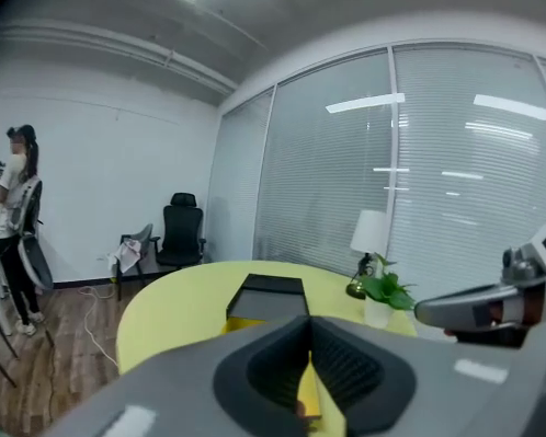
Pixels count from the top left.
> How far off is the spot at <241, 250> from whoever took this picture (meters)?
1.7 meters.
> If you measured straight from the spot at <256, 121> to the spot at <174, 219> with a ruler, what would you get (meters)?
1.6 meters.
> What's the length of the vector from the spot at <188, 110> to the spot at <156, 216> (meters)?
1.5 meters.
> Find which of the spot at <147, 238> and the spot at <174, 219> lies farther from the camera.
The spot at <174, 219>.
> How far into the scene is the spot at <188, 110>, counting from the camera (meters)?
2.1 meters.
